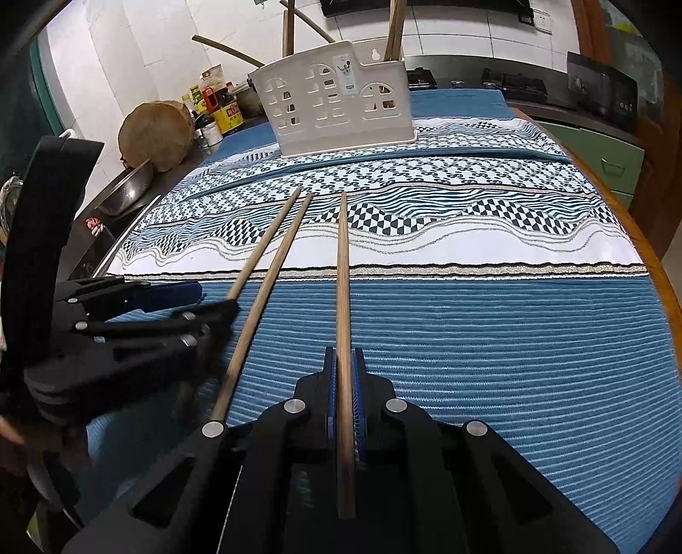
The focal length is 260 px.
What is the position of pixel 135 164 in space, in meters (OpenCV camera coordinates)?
(-0.835, -0.513, 0.735)

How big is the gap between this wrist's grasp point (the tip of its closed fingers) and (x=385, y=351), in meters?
0.023

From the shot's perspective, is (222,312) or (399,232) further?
(399,232)

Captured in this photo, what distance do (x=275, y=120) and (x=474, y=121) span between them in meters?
0.296

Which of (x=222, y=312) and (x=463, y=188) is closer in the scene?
(x=222, y=312)

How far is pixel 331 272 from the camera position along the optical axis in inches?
6.96

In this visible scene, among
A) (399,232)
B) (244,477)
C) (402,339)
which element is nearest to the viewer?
(244,477)

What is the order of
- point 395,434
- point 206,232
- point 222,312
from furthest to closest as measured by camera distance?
point 206,232, point 222,312, point 395,434

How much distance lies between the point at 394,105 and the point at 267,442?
326 millimetres

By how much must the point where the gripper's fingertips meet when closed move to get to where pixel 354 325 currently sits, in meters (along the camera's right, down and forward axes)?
(0.007, -0.017, 0.017)

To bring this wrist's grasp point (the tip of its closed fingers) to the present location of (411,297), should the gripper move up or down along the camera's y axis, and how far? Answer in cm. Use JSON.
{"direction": "up", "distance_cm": 3.2}

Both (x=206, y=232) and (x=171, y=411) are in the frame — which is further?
(x=206, y=232)

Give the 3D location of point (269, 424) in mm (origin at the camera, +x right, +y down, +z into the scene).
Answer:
(-21, 40, 69)

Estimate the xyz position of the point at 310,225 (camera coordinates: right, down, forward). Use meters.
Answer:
(-0.025, -0.055, 0.217)

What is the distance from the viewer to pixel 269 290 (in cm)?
18.0

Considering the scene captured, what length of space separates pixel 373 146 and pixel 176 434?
0.348m

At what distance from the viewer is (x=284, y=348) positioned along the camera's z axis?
0.148 meters

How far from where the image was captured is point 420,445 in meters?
0.060

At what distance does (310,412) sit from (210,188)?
1.247 ft

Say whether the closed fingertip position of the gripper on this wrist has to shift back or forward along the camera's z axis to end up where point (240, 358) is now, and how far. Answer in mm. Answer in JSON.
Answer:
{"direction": "forward", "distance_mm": 20}

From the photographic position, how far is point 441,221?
0.180m

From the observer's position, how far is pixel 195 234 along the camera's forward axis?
0.886 feet

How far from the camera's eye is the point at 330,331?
0.486ft

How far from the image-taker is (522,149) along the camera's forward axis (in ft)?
0.671

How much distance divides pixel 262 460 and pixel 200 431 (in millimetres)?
23

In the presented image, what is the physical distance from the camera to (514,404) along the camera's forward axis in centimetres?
9.5

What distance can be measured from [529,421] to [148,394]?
16.6cm
